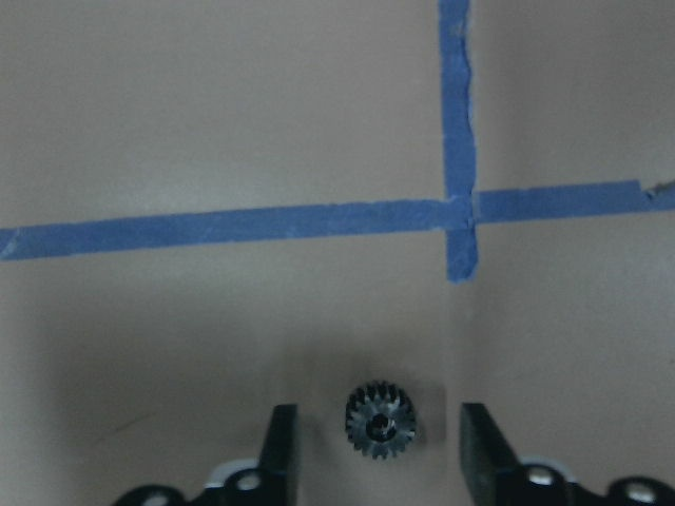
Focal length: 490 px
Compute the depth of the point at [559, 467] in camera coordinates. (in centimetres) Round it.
around 16 centimetres
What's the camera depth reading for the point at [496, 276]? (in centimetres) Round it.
around 15 centimetres
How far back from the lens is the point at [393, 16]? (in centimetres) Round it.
around 14 centimetres
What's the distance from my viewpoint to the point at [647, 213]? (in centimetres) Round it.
around 15 centimetres
